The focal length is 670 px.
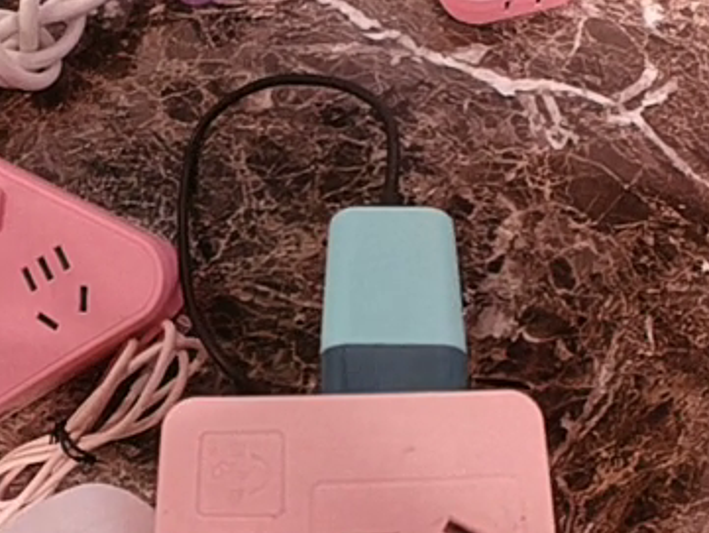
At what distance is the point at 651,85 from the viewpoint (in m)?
0.223

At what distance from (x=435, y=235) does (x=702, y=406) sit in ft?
0.411

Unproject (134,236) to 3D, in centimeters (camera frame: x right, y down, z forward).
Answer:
(-6.3, -0.9, 18.8)

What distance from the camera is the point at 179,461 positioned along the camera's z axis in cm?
9.3

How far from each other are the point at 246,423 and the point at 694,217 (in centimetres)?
18.0

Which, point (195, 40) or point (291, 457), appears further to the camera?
point (195, 40)

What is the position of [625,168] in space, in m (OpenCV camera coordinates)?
(0.092, -0.035, 0.216)

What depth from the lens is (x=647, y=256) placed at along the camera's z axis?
209 mm

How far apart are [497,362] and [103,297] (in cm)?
12.1

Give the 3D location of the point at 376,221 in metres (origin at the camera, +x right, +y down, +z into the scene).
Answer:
(0.004, -0.009, 0.137)

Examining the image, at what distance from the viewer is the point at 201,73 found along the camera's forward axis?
0.237 meters

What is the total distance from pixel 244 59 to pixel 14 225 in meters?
0.100

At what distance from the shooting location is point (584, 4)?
23.2cm

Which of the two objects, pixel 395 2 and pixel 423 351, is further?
pixel 395 2

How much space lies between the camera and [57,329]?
0.186 m

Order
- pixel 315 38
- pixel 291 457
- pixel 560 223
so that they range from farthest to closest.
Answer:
pixel 315 38 → pixel 560 223 → pixel 291 457

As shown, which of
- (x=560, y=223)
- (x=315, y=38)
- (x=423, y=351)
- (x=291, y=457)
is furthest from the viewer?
(x=315, y=38)

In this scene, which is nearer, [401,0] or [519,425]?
[519,425]

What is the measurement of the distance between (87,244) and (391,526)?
137mm

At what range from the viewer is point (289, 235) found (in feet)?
0.720

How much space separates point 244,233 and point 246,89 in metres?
0.051

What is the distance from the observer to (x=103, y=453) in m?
0.207

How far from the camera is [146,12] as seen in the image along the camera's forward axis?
246 mm
